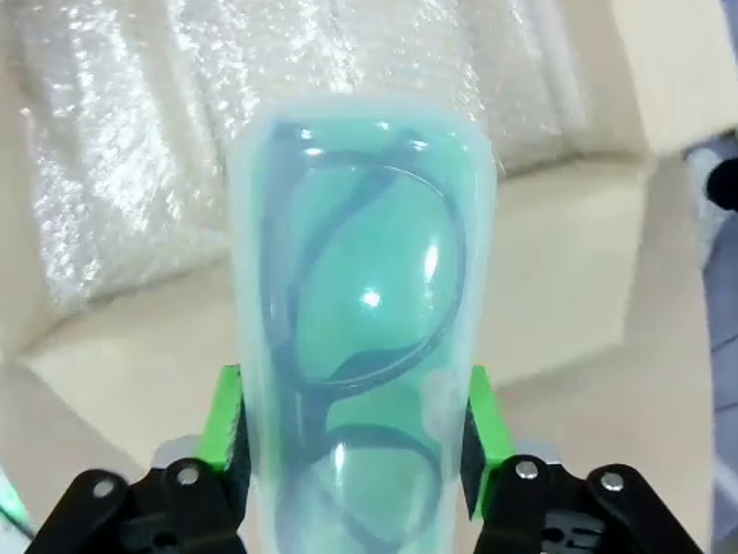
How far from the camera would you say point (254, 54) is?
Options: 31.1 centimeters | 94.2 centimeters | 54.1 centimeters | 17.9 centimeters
31.1 centimeters
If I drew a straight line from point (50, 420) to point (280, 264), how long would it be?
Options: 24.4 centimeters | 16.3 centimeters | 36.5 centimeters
36.5 centimeters
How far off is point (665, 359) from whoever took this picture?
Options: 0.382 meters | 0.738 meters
0.382 meters
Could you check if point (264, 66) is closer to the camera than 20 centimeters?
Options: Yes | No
No
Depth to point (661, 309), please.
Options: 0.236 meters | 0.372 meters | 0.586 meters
0.372 meters
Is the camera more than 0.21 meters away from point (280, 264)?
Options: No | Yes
No
